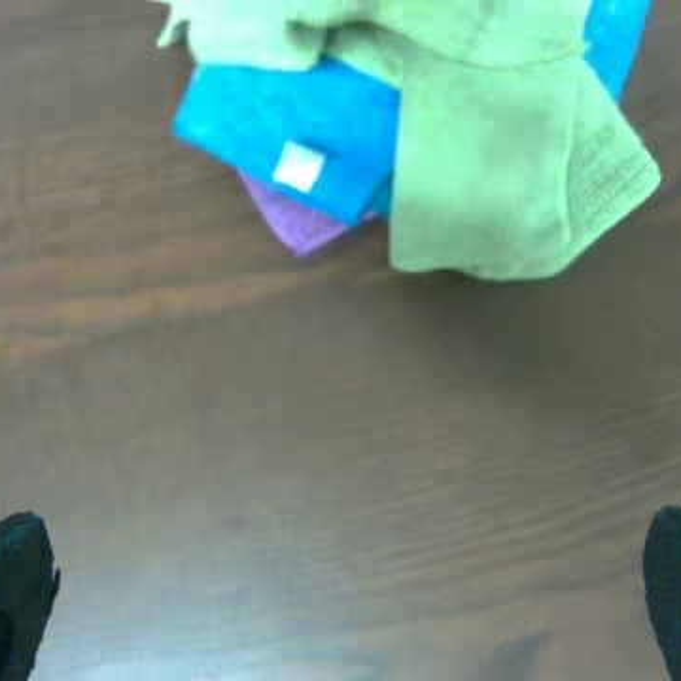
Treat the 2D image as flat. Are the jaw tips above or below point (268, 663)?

Above.

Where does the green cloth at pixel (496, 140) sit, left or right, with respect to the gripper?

Right.

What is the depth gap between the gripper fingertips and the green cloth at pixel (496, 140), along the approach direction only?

0.225 m.

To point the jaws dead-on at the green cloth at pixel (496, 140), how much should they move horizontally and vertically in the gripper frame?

Right: 0.072 m; up: 0.036 m.

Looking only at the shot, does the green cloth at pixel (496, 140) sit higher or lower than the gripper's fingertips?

Higher.

